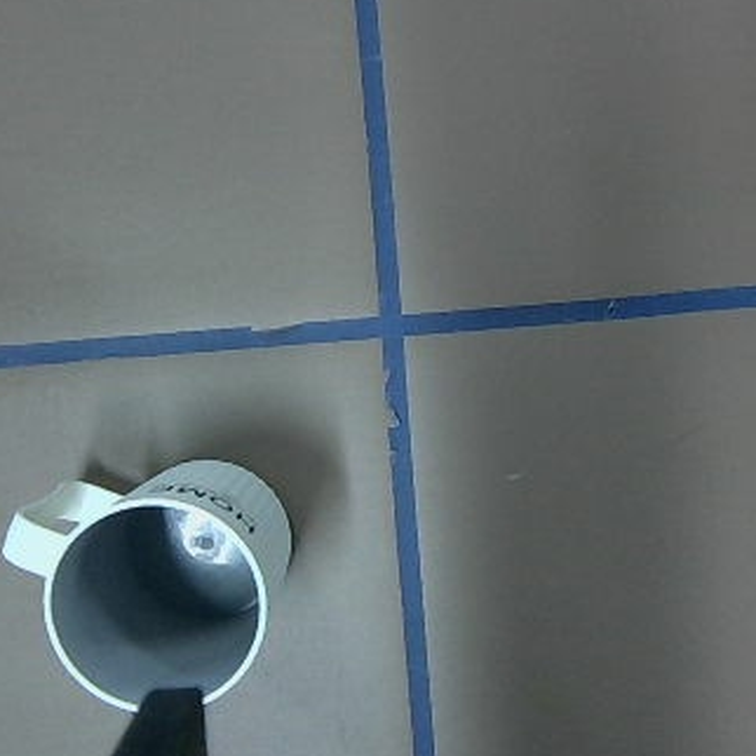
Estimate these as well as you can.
1. What distance along the pointing axis separates the jaws from the cup at 156,583? Round it.
I'd say 33 cm.
2. For the cup at 156,583, what's the left/right correction for the gripper? Round it.
Roughly 15 cm to the left.
